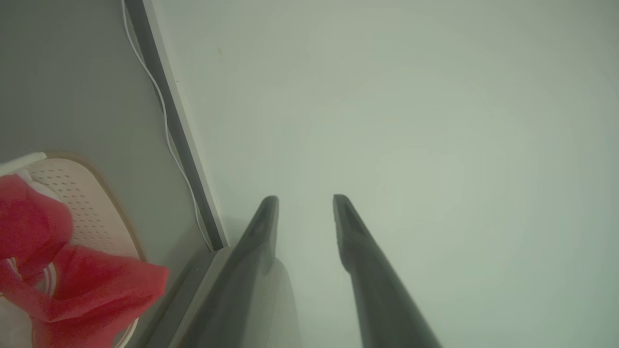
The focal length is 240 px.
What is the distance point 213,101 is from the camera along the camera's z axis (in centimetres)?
64.6

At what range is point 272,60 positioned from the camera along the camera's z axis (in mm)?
578

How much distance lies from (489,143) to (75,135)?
972 mm

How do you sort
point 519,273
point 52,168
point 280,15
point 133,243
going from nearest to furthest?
point 52,168 → point 133,243 → point 280,15 → point 519,273

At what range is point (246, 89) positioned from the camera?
2.033 feet

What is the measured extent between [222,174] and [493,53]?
795 mm

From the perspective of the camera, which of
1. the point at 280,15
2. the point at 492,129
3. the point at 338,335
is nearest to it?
the point at 280,15

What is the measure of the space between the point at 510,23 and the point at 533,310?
109.1 centimetres

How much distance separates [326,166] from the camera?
2.330 ft

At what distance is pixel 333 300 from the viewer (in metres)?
1.044

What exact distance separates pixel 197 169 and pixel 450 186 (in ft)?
2.591

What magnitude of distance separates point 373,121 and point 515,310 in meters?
1.020

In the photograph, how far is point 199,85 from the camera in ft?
2.059

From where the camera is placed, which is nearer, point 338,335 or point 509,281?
point 509,281

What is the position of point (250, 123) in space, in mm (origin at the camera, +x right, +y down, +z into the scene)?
(-170, -169, 668)

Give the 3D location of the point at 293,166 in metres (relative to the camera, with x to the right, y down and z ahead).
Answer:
(-0.052, -0.052, 0.723)

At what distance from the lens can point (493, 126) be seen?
23.78 inches

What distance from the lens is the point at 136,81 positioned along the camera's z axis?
1.960 ft

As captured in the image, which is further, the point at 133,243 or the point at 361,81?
the point at 361,81

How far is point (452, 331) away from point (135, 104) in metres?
1.499

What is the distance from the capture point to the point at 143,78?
61.9cm

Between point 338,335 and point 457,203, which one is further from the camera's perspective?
point 338,335

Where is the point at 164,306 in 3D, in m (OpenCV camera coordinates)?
(-0.431, 0.363, 0.674)
